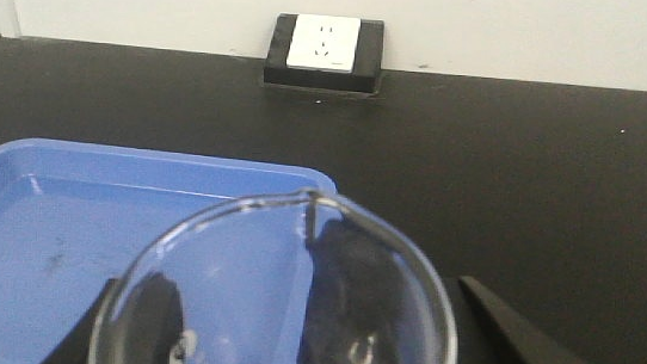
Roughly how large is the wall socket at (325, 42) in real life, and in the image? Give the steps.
Real span ≈ 8.7 cm
Edge pixels: (291, 39), (356, 46)
Apparent span = √((356 − 291)² + (46 − 39)²) = 65 px
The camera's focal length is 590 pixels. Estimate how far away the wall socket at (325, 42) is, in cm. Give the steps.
Depth = focal length × real span / apparent span = 590 × 8.7 / 65 = 79.0 cm
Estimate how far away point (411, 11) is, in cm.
78.7
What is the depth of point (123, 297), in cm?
9.9
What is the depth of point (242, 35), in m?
0.859
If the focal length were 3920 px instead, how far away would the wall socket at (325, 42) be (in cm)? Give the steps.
Depth = focal length × real span / apparent span = 3920 × 8.7 / 65 = 524.7 cm
